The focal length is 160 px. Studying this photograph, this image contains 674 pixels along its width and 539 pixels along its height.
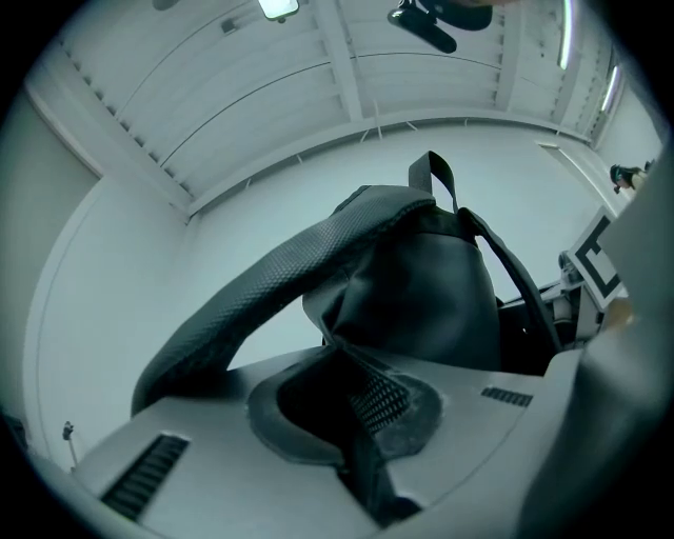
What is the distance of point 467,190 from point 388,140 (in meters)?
0.82

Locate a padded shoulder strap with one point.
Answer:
[253,301]

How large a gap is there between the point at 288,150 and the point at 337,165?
46.3 cm

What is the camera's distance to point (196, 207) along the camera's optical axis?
4.176ft

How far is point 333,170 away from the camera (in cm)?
107.1

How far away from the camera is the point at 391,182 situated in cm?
86.9

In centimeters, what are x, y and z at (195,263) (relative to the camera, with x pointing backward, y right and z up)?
(-106.7, -118.9, 4.9)

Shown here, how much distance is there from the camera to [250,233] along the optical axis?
1.00m

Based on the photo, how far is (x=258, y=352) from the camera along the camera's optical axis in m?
0.64

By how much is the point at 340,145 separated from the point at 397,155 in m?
0.56

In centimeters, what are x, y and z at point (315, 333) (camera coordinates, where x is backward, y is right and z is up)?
(-62.3, -9.1, -26.3)

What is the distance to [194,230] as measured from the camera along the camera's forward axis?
1.31 m

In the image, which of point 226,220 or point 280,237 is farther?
point 226,220

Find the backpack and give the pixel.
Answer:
(420, 295)

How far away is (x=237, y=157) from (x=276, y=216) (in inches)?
35.94

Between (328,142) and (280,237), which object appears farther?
(328,142)

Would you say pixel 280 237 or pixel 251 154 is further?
pixel 251 154

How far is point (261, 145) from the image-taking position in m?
1.16

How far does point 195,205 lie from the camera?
1251 millimetres
